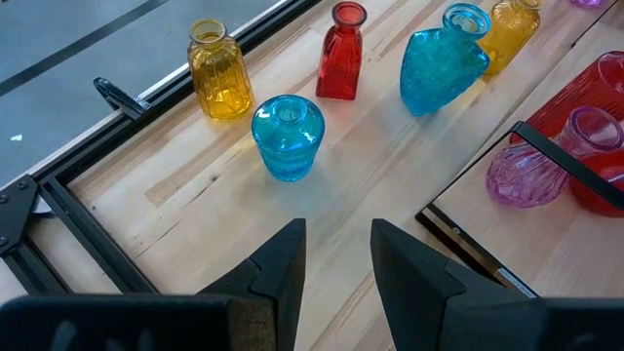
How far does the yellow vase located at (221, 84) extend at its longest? about 112 mm
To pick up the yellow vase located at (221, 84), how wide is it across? about 55 mm
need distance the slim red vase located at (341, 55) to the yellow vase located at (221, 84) about 137 mm
